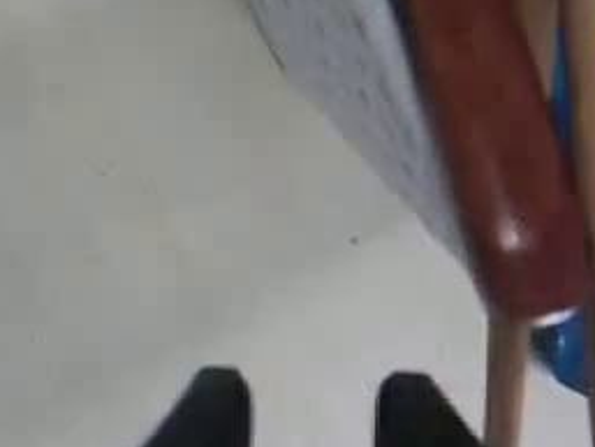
Euclidean distance the wooden spoon near <438, 5> to the point at <316, 223> (mm)	118
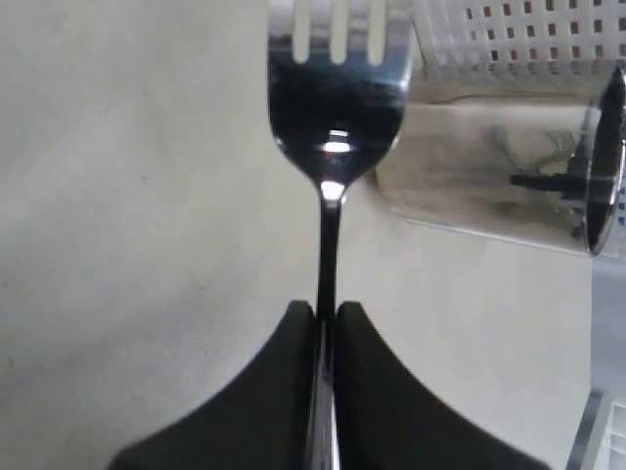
Euclidean distance the fork near <336, 109> to the basket near <528, 34> (mm)	130
